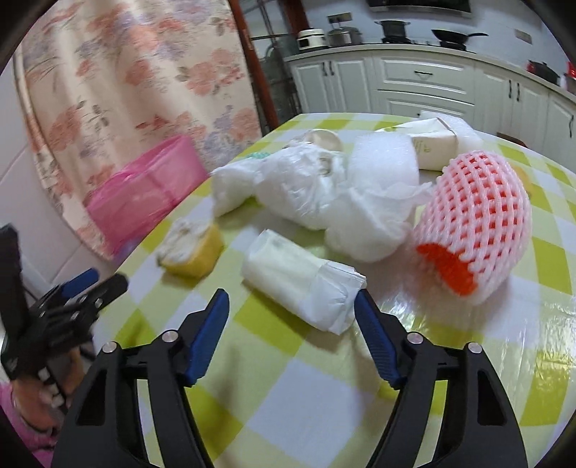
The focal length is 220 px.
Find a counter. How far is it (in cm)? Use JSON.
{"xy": [324, 407], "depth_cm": 9.9}
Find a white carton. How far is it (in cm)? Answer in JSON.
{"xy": [428, 144], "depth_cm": 18.1}
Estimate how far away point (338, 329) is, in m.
0.120
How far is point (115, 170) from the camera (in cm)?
41.5
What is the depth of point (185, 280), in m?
0.201
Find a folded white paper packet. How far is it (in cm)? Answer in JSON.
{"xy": [302, 281], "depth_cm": 13.5}
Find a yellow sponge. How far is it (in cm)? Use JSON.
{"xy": [191, 248], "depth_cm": 18.7}
